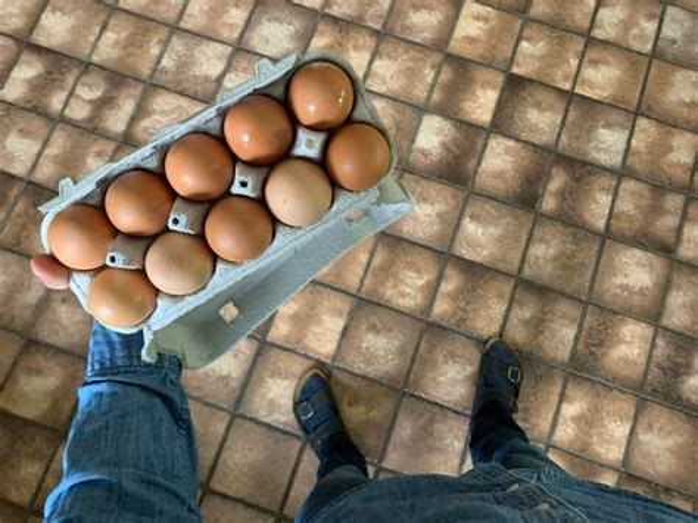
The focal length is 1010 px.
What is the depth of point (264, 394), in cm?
78.4
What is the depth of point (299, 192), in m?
0.62
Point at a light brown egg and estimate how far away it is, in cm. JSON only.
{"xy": [199, 167], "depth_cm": 62.2}
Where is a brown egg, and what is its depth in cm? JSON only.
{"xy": [258, 130], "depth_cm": 62.3}
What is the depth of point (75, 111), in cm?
83.0
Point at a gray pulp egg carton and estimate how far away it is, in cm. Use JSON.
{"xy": [264, 273], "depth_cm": 72.5}
